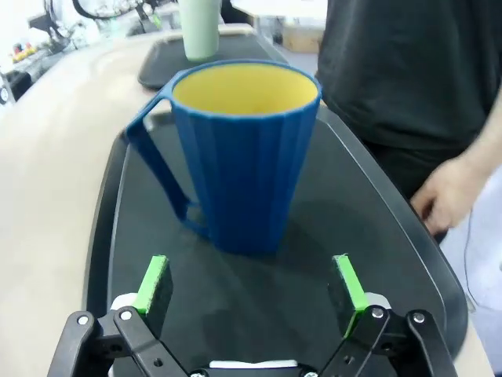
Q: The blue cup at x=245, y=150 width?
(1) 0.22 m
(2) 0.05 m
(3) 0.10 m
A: 3
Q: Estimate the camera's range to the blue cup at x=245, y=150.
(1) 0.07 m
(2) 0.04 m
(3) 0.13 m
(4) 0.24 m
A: 3
